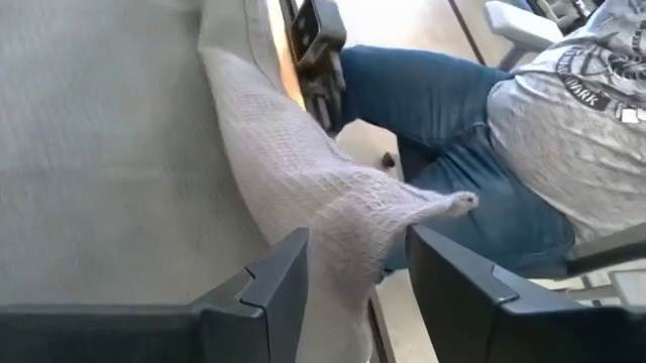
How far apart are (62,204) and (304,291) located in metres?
0.161

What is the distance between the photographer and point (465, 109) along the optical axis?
71.8 cm

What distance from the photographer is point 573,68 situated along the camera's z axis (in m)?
0.558

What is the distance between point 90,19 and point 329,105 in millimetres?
183

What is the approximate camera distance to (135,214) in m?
0.191

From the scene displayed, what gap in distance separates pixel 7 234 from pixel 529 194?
702mm

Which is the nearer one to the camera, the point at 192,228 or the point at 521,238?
the point at 192,228

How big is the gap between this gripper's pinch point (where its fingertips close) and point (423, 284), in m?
0.027

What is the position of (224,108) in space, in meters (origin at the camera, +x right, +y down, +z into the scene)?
(-0.064, -0.048, 0.205)

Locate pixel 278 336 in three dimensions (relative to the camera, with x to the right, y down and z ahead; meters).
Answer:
(-0.010, 0.033, 0.070)

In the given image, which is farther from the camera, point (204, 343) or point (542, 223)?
point (542, 223)

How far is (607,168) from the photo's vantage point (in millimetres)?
531

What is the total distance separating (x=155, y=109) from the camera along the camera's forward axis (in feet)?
0.734

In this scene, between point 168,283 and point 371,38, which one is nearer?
point 168,283

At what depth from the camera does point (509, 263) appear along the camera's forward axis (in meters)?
0.639

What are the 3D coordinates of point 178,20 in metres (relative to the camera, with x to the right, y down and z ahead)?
(-0.120, -0.134, 0.264)

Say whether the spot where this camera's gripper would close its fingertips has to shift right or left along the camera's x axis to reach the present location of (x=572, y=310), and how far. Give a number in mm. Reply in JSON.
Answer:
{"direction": "right", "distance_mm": 22}

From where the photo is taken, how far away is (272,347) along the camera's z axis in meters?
0.066

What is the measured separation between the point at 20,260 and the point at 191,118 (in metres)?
0.125

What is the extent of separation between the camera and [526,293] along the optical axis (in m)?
0.063

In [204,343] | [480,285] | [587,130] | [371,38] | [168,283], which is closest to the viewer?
[204,343]

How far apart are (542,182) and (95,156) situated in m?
0.662

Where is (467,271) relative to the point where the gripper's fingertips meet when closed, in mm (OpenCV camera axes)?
(21, 0, -37)

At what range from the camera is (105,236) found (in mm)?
180

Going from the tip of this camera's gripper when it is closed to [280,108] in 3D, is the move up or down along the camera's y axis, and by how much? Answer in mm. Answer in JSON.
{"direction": "up", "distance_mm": 67}

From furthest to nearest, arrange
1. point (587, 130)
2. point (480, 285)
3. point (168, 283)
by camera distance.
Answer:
point (587, 130) > point (168, 283) > point (480, 285)

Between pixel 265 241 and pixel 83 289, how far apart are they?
0.101m
